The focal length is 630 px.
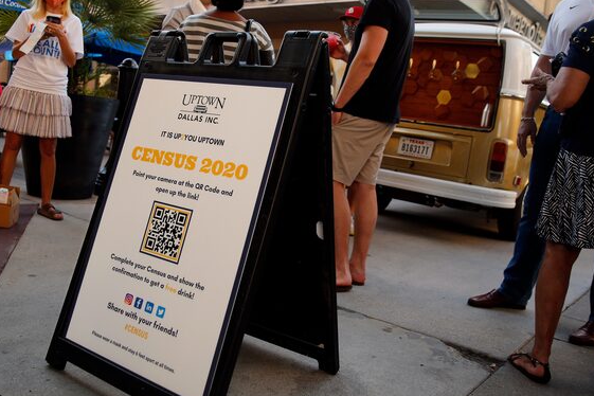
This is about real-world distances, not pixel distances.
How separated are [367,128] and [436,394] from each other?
1724mm

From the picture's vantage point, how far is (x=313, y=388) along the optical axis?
245 centimetres

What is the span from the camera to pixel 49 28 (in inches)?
178

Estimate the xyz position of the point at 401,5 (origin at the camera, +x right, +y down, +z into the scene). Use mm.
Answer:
(597, -1098, 3594)

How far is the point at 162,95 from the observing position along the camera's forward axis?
7.71 feet

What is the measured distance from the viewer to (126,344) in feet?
6.99

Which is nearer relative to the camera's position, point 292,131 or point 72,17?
point 292,131

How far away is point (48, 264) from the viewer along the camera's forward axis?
12.1ft

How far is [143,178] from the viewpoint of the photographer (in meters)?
2.28

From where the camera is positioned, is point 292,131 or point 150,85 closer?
point 292,131

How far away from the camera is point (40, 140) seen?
4.94m

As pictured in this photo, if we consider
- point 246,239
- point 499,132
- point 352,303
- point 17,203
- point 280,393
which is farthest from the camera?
point 499,132

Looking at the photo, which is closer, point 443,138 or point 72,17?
point 72,17

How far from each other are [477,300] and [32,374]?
256 cm

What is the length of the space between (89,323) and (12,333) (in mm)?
621

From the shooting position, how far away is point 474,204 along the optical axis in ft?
19.9

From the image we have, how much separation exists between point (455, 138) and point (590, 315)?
9.25 feet

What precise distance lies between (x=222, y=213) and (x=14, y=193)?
2976mm

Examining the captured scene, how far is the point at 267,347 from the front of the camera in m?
2.81

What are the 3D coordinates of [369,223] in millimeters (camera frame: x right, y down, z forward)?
(447, 160, 3975)

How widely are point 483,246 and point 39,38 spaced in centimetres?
434

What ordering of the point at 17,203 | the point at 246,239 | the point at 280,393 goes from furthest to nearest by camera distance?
the point at 17,203
the point at 280,393
the point at 246,239

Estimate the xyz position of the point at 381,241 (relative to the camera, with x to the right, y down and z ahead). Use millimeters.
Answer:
(751, 389, 5687)
